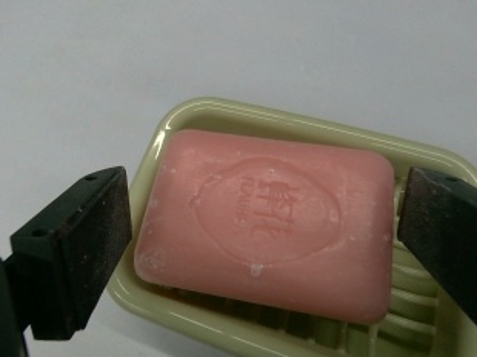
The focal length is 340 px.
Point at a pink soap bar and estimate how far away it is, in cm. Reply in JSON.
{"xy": [266, 230], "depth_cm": 10.1}
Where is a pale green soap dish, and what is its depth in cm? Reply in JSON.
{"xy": [425, 328], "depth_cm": 10.9}
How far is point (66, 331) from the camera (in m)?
0.066
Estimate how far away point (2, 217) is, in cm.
15.8
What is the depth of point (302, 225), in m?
0.100
